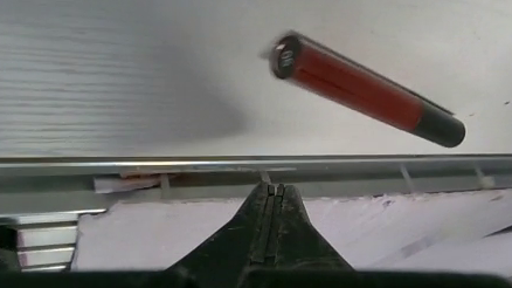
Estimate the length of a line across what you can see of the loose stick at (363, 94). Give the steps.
Real span: about 1.4 cm
Edges: (357, 110), (373, 71)
Span in the image = sqrt((373 - 357)^2 + (110 - 71)^2) = 42 px
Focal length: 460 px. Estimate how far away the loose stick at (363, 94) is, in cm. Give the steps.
Distance from the camera = focal length * real span / span in the image = 460 * 1.4 / 42 = 15.3 cm
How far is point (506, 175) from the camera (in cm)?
31.1
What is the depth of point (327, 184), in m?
0.247
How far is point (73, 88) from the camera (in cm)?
12.8
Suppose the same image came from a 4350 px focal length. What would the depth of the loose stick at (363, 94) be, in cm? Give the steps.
Distance from the camera = focal length * real span / span in the image = 4350 * 1.4 / 42 = 145.0 cm
